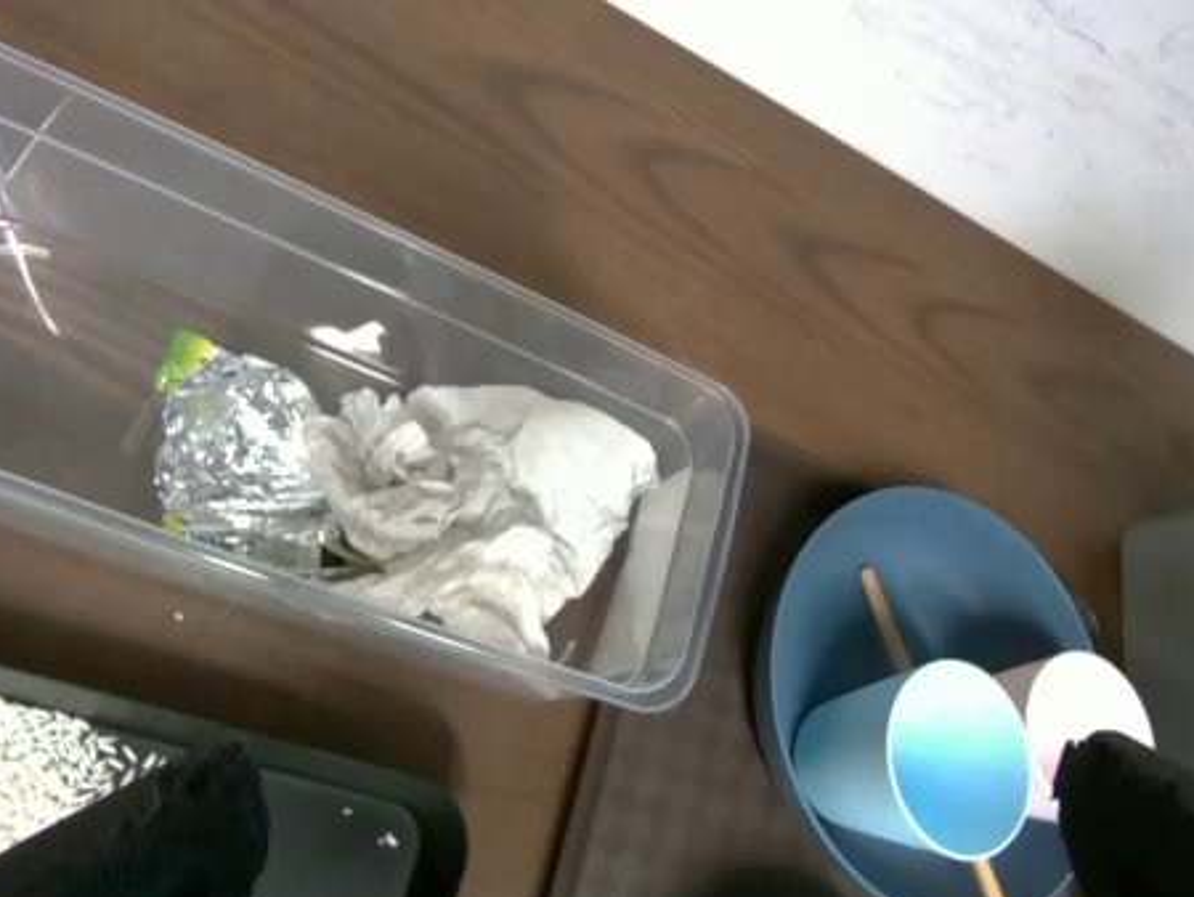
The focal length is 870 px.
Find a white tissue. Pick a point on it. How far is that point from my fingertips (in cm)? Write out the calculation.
Where the fingertips would meet: at (648, 784), depth ≈ 9.5 cm
White tissue: at (481, 479), depth ≈ 35.5 cm
Ahead = object depth − fingertip depth = 35.5 − 9.5 = 26.0 cm
Right of the fingertips ≈ -7.1 cm
Down from the fingertips ≈ -3.4 cm
Total distance = √(ahead² + right² + down²) = √(26.0² + (-7.1)² + (-3.4)²) = 27.2 cm
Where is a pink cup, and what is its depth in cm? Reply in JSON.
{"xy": [1070, 691], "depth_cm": 38.6}
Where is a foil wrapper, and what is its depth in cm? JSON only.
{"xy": [234, 481], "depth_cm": 32.3}
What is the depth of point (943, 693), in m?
0.37
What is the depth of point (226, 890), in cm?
8.7
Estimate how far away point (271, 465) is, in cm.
31.8
